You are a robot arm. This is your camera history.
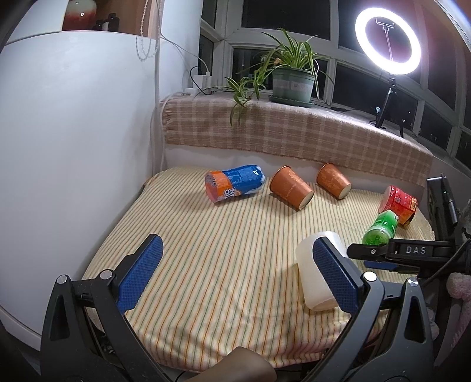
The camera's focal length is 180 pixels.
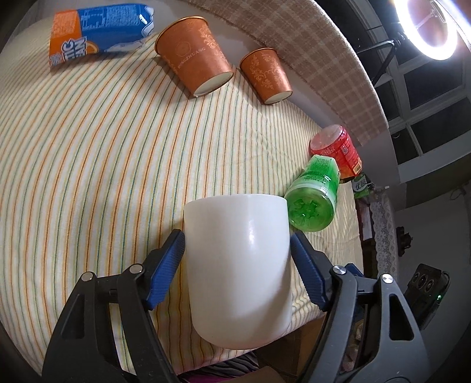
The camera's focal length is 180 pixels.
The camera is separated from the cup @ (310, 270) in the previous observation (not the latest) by 198 mm.
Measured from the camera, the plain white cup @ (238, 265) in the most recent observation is 86 mm away.
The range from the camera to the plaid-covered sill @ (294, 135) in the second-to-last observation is 440 mm.
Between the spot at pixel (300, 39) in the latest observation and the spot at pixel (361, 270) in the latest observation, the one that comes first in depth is the spot at pixel (300, 39) in the latest observation.
